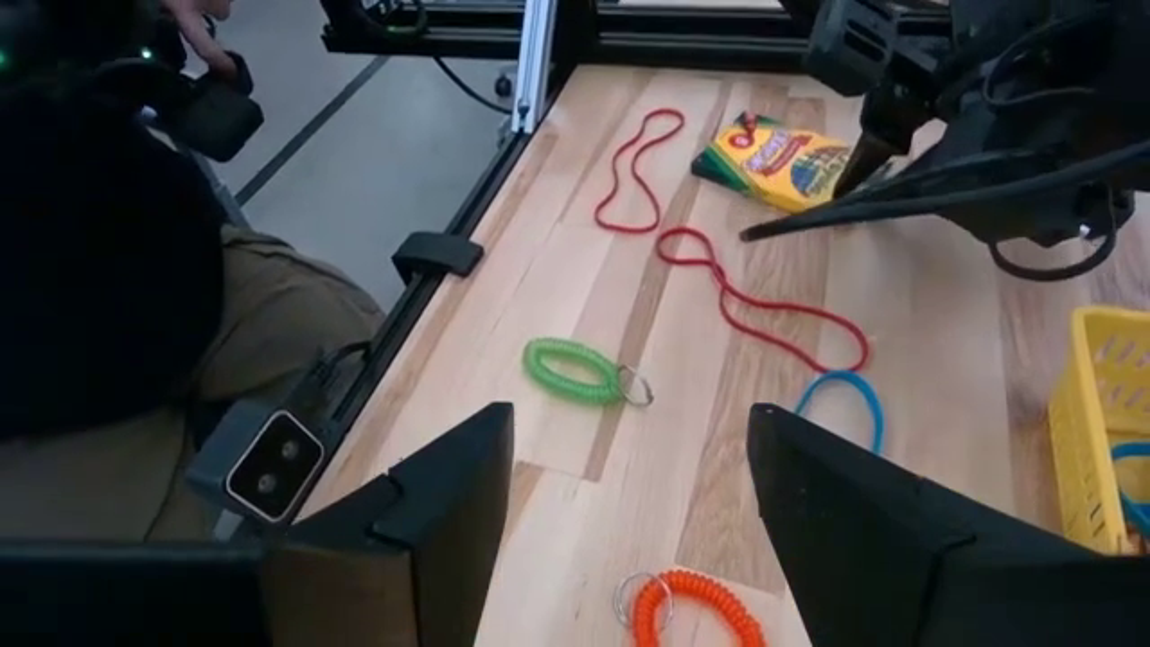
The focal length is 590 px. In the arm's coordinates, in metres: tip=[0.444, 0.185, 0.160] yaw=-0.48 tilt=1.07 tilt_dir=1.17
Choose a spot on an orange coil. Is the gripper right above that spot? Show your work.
Orange coil: at (689, 602)
Going straight down, the gripper lands at: (659, 641)
Error right in the image ≈ 0.013 m
Error up in the image ≈ 0.014 m
Image right, in the arm's axes = (cos(yaw), sin(yaw)) = (cos(-0.48), sin(-0.48)) = (0.887, -0.462)
Image up, in the arm's axes = (-sin(yaw), cos(yaw)) = (0.462, 0.887)
Move = error right · image right + error up · image up = 0.013 · (0.887, -0.462) + 0.014 · (0.462, 0.887) = (0.018, 0.006) m
Goal = tip + move = (0.444, 0.185) + (0.018, 0.006) = (0.462, 0.191) m
Distance to move = √(0.018² + 0.006²) = 0.019 m
Lined up (within 0.02 m)? 0.019 < 0.02, so yes
